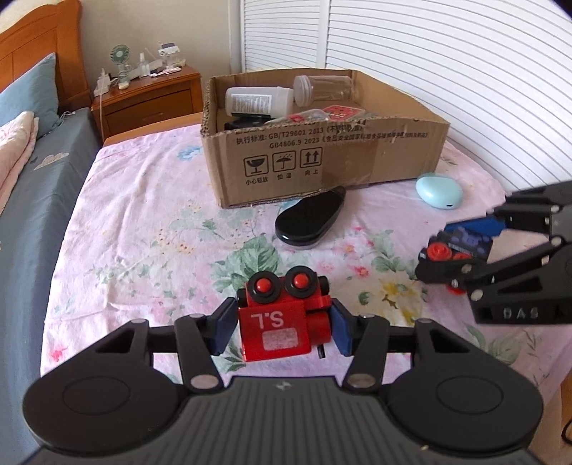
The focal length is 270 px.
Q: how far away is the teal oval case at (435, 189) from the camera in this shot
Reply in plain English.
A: Somewhere near 240 millimeters.
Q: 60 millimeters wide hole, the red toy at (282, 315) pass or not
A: Yes
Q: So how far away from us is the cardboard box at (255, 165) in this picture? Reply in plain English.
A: Roughly 213 millimeters.
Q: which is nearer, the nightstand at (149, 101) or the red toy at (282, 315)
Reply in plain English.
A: The red toy, I think.
